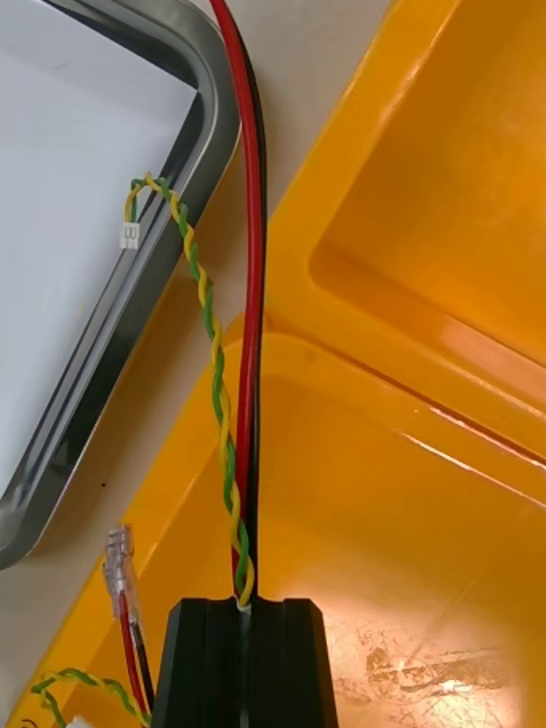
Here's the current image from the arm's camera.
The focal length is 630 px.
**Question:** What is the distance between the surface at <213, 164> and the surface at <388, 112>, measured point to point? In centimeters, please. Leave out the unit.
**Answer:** 7.1

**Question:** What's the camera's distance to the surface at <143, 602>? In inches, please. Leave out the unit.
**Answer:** 12.6

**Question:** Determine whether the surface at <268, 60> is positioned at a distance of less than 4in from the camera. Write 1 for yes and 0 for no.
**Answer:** 0

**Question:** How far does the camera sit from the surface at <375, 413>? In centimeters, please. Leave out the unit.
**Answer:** 21.2

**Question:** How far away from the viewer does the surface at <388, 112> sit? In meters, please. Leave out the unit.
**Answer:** 0.178

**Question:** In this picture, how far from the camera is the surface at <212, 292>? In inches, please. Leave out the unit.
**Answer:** 10.4

